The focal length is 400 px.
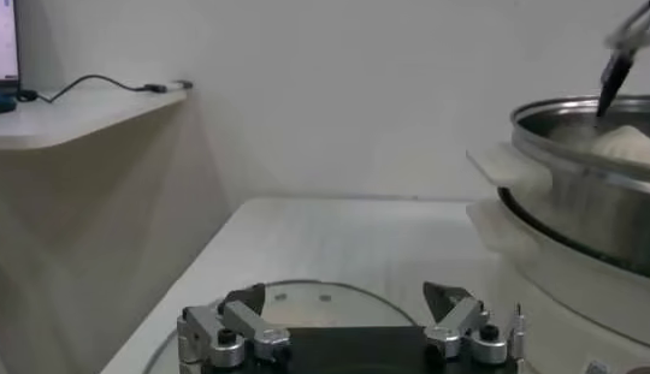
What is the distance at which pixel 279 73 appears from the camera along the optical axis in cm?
69.5

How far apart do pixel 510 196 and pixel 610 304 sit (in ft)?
0.391

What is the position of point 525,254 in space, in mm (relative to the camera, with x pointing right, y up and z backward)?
(165, -56, -323)

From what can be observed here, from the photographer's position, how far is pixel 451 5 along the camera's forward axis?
60.9 centimetres

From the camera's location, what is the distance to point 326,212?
70.1 cm

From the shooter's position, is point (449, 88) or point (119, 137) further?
point (119, 137)

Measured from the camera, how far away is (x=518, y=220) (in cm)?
33.1

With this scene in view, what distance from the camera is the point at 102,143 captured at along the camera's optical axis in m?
0.800

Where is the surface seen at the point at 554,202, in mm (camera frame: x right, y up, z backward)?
(173, -12, -296)

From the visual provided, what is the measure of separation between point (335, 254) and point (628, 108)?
15.53 inches

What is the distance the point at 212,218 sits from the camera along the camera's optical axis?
2.700 feet

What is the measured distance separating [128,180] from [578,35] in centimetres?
85.2

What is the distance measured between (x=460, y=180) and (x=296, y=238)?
31.5 cm

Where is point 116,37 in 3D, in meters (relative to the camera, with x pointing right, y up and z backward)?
(-0.382, 0.272, -0.725)

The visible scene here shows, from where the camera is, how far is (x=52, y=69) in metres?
0.768

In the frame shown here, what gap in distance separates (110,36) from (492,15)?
0.661 meters

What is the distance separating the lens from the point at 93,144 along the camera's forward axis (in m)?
0.804

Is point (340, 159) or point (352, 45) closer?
point (352, 45)

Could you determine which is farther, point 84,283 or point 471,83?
point 84,283

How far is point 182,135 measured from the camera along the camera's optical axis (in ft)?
2.517

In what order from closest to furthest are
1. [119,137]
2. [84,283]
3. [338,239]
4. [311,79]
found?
[338,239] → [311,79] → [119,137] → [84,283]

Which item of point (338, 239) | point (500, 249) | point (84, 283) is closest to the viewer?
point (500, 249)

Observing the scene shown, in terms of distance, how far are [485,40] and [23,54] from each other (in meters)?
0.850
